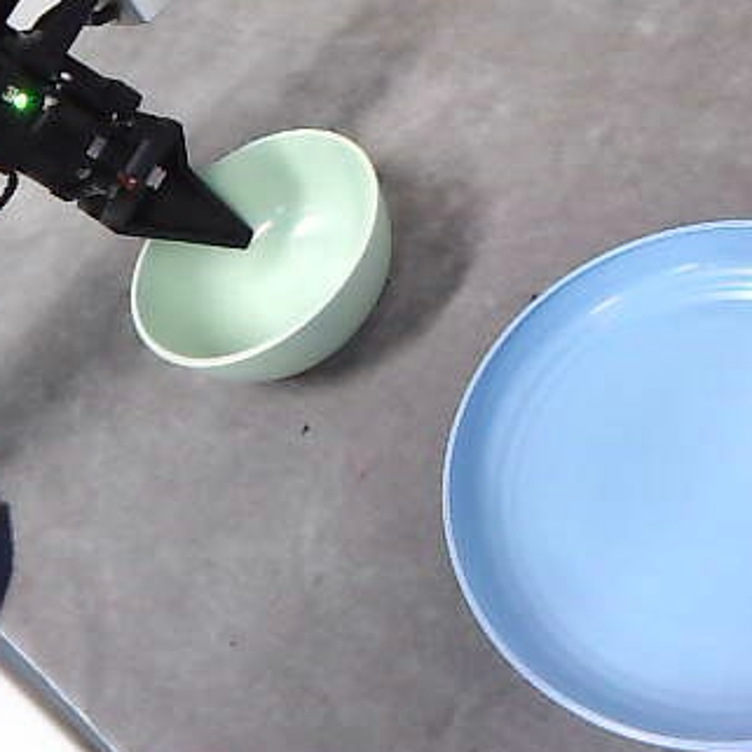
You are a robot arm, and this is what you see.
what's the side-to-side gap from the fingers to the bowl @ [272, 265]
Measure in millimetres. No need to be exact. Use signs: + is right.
-65
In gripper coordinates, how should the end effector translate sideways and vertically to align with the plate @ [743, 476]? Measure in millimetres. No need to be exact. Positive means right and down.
123, 133
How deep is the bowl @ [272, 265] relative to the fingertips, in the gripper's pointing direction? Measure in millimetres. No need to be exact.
406
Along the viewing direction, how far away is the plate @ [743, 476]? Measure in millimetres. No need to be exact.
379
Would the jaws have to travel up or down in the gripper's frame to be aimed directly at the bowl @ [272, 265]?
down
